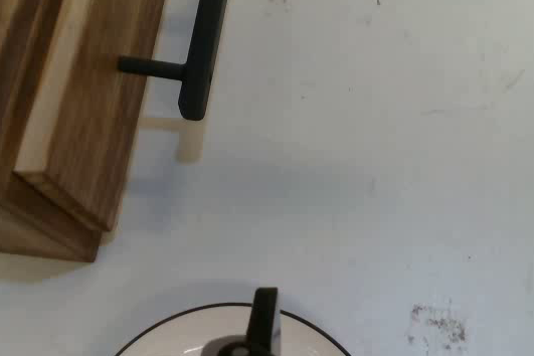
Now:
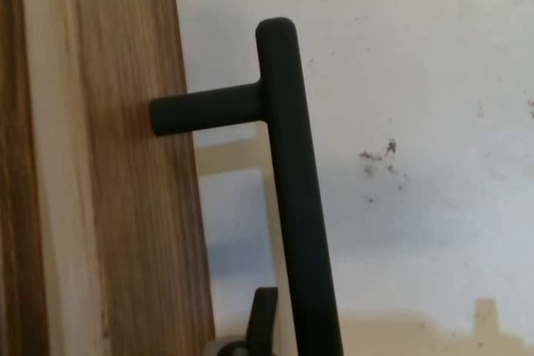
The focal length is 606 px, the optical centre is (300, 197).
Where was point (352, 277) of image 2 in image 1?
[243, 49]
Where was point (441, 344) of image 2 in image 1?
[281, 93]
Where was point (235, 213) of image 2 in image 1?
[187, 2]
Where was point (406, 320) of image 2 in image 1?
[266, 77]
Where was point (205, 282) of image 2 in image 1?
[157, 19]
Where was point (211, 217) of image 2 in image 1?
[172, 0]
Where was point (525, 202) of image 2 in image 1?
[351, 33]
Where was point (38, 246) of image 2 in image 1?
out of view
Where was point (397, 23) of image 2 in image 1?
out of view
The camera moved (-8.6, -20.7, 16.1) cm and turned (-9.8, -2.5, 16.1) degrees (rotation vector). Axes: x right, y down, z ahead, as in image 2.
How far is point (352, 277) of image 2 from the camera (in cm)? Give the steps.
Match in image 1: (243, 49)
Lens distortion: small
With the camera's turn undone = (243, 49) rotated by (9.8, 2.5, -16.1) degrees = (211, -45)
Disparity in y = -45 − 277 = -322 px
Pixels from centre = -45 − 197 = -242 px
Depth = (focal length × move down − pixels from centre × move ahead) / disparity = (606 × (-20.7) − (-242) × 16.1) / (-322) = (-12544.2 − (-3896.2)) / (-322) = -8648 / (-322) = 26.9 cm
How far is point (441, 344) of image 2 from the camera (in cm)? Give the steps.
Match in image 1: (281, 93)
Lens distortion: small
With the camera's turn undone = (281, 93) rotated by (9.8, 2.5, -16.1) degrees = (263, -10)
Disparity in y = -10 − 344 = -354 px
Pixels from centre = -10 − 197 = -207 px
Depth = (focal length × move down − pixels from centre × move ahead) / disparity = (606 × (-20.7) − (-207) × 16.1) / (-354) = (-12544.2 − (-3332.7)) / (-354) = -9211.5 / (-354) = 26.0 cm
